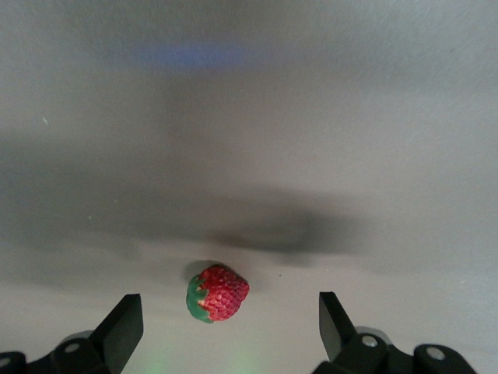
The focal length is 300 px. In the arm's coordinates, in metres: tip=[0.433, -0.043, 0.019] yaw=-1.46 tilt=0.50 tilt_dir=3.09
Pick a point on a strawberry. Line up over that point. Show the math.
Strawberry: at (216, 292)
Going straight down, the gripper lands at: (236, 260)
Offset right in the image ≈ -0.010 m
Offset up in the image ≈ -0.009 m
Image right, in the arm's axes = (cos(yaw), sin(yaw)) = (cos(-1.46), sin(-1.46)) = (0.111, -0.994)
Image up, in the arm's axes = (-sin(yaw), cos(yaw)) = (0.994, 0.111)
Move = offset right · image right + offset up · image up = -0.010 · (0.111, -0.994) + (-0.009) · (0.994, 0.111) = (-0.010, 0.009) m
Target = tip + move = (0.433, -0.043) + (-0.010, 0.009) = (0.423, -0.034) m
Length of the move = √((-0.010)² + 0.009²) = 0.013 m
Lined up already (within 0.02 m)? 0.013 < 0.02, so yes
